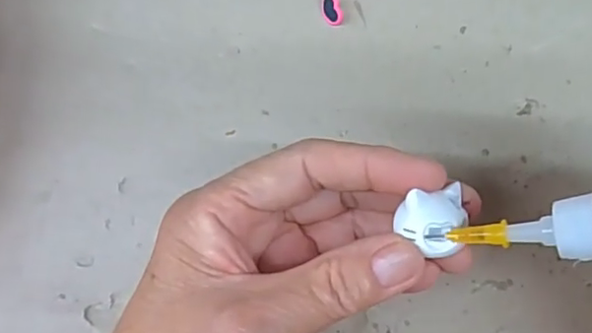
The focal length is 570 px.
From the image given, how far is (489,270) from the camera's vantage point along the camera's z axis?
0.226 m

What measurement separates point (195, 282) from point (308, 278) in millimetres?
34

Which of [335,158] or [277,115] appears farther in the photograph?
[277,115]

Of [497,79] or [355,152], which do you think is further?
[497,79]

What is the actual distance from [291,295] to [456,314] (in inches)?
3.66

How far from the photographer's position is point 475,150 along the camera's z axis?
232 millimetres

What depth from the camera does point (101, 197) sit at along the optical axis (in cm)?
24.8

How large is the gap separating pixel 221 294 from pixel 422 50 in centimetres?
13.2

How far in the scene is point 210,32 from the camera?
25.0 centimetres

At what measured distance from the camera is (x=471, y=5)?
9.37 inches

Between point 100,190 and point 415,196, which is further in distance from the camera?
point 100,190

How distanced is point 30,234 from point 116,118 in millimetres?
60

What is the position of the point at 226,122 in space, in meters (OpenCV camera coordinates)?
(-0.029, -0.018, 0.243)

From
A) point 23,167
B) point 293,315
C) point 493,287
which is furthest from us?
point 23,167

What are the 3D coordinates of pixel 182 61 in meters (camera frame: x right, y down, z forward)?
(-0.047, -0.045, 0.249)

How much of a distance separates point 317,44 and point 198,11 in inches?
2.11

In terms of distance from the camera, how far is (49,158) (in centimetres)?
25.2

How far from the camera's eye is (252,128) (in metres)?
0.243

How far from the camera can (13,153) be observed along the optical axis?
0.252 m

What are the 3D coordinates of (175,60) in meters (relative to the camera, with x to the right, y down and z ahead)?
(-0.050, -0.045, 0.249)

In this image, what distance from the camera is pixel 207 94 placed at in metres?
0.246

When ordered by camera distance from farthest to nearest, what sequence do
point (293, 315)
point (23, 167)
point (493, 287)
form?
point (23, 167) > point (493, 287) > point (293, 315)

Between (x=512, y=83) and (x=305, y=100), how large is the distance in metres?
0.087
